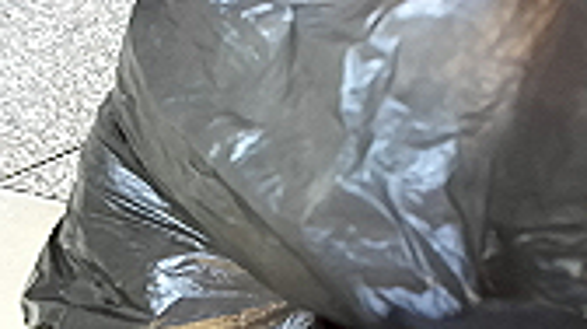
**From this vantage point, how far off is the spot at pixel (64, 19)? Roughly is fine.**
roughly 0.65 m

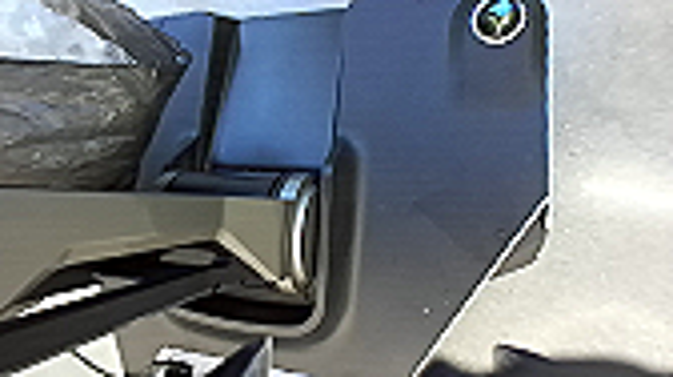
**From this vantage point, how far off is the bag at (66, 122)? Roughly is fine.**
roughly 0.27 m

